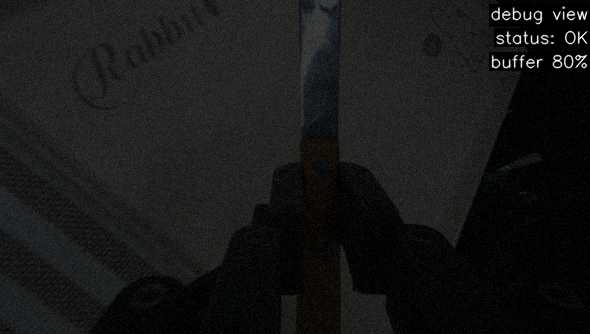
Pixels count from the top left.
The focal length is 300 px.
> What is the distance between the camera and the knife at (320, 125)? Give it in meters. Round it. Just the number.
0.09
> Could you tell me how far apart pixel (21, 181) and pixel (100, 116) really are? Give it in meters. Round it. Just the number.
0.04
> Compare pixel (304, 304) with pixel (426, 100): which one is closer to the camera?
pixel (304, 304)
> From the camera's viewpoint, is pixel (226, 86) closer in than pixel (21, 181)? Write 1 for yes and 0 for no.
0
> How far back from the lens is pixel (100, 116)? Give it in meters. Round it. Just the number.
0.15
